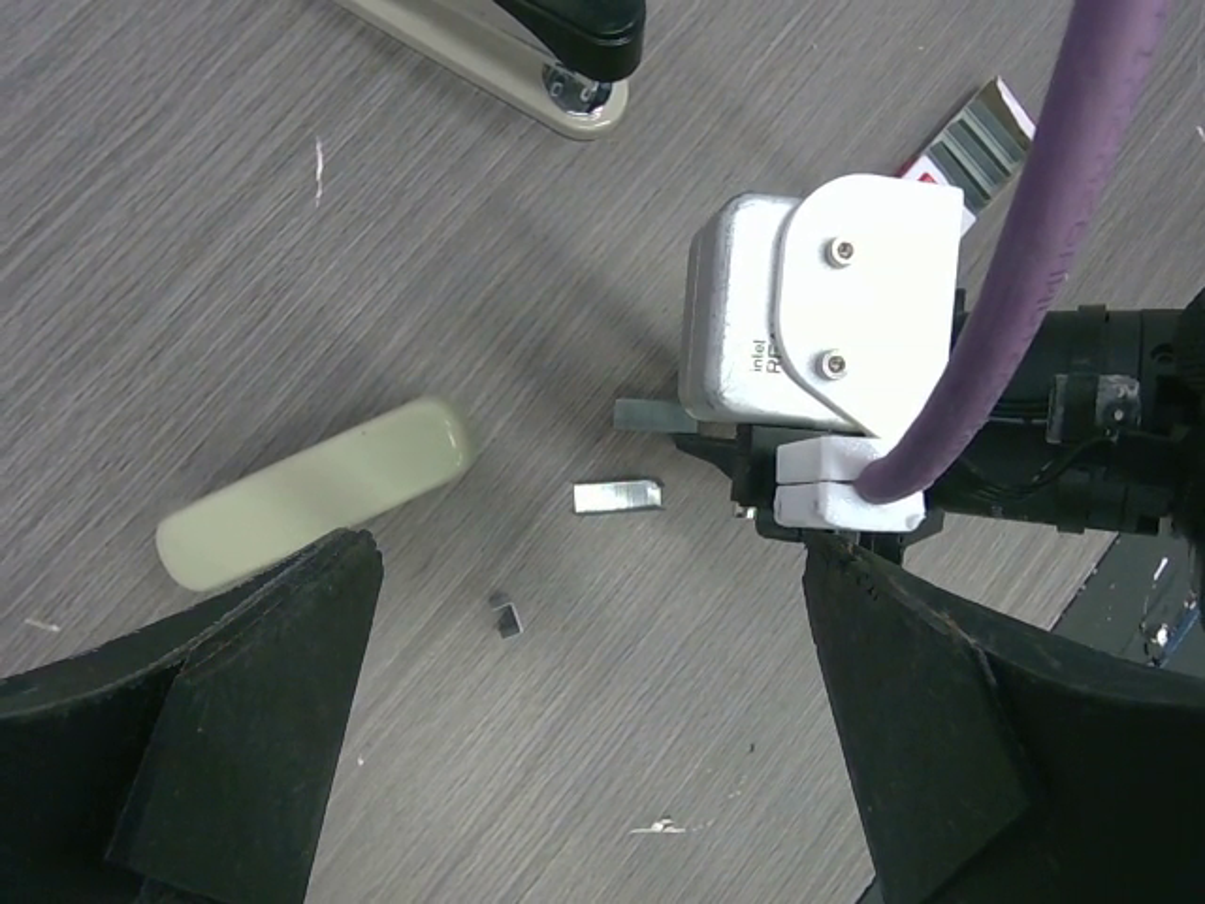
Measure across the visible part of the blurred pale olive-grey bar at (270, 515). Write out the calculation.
Real size ≈ 10.2 cm
Edges: (165, 565), (463, 425)
Apparent size = √((463 - 165)² + (565 - 425)²) = 329 px
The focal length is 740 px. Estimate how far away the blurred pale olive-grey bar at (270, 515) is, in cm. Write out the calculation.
Depth = focal length · real size / apparent size = 740 · 10.2 / 329 = 22.9 cm
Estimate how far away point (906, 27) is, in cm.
32.7
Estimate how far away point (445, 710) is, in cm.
28.4
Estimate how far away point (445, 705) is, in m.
0.284
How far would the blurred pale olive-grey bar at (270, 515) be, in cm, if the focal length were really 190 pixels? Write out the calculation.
Depth = focal length · real size / apparent size = 190 · 10.2 / 329 = 5.9 cm
